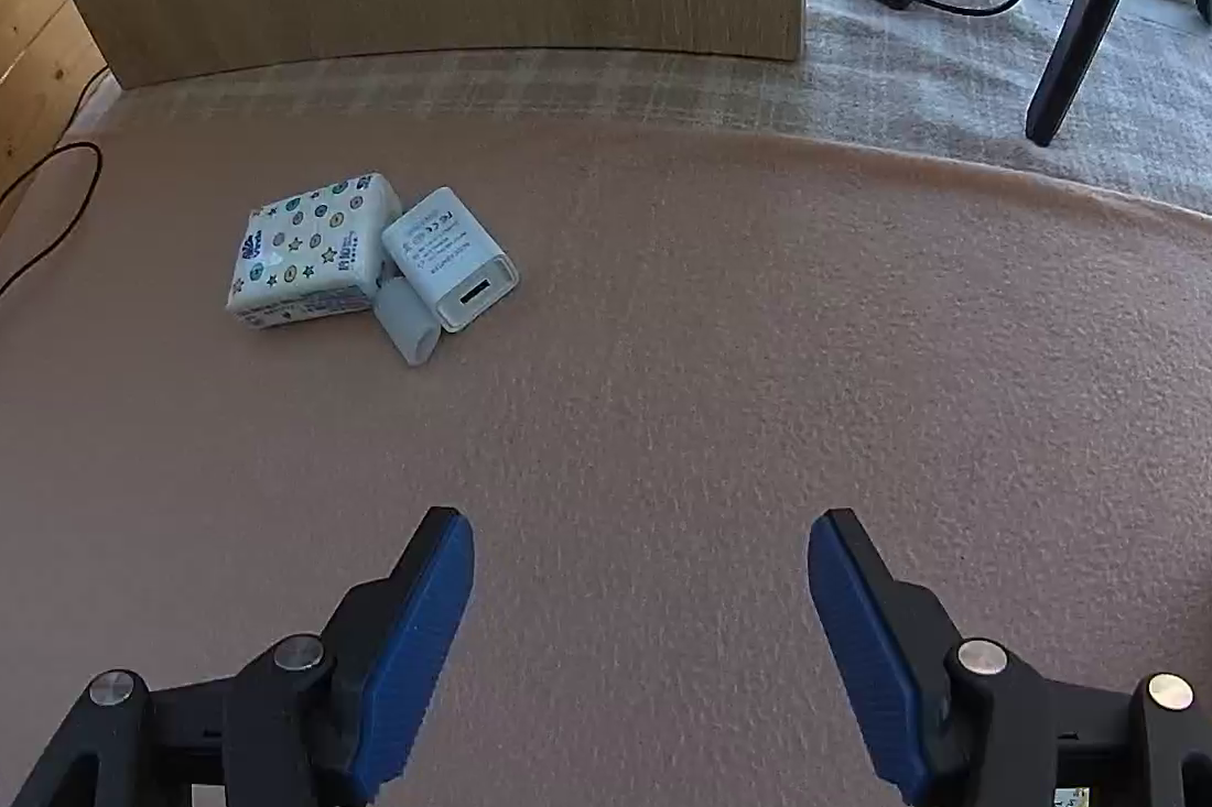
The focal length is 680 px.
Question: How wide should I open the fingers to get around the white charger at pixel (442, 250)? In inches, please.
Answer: About 1.3 inches across.

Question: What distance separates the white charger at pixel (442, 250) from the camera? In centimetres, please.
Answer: Around 24.5 centimetres.

